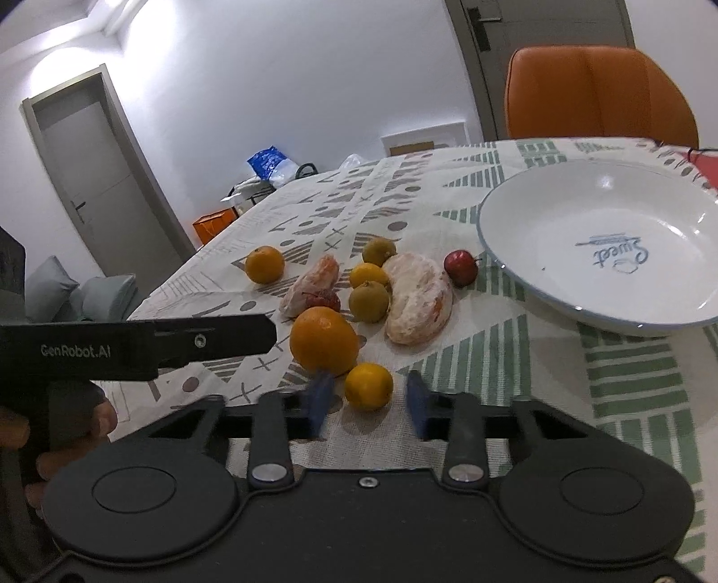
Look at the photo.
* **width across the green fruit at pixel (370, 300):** 2.7 centimetres
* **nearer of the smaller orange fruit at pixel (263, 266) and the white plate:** The white plate
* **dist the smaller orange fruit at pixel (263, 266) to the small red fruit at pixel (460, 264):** 18.3 centimetres
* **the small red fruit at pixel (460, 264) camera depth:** 21.3 centimetres
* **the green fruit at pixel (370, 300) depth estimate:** 21.6 centimetres
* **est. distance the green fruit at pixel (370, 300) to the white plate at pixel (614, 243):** 18.4 centimetres
